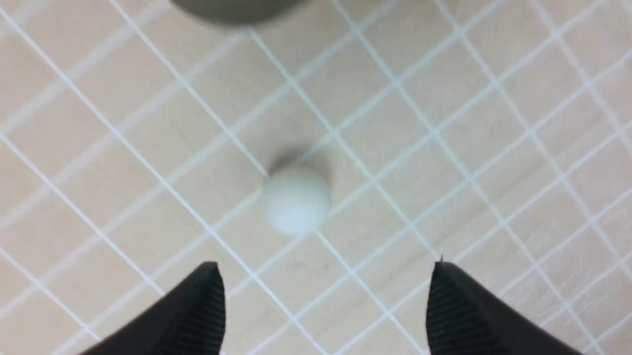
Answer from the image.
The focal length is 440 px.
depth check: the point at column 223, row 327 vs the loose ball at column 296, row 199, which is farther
the loose ball at column 296, row 199
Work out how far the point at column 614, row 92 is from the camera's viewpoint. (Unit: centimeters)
26.8 cm
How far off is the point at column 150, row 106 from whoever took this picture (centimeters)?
23.8 cm
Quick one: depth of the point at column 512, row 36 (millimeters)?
255 mm
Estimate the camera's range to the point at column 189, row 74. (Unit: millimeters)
237 mm
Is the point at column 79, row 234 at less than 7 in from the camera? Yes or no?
no
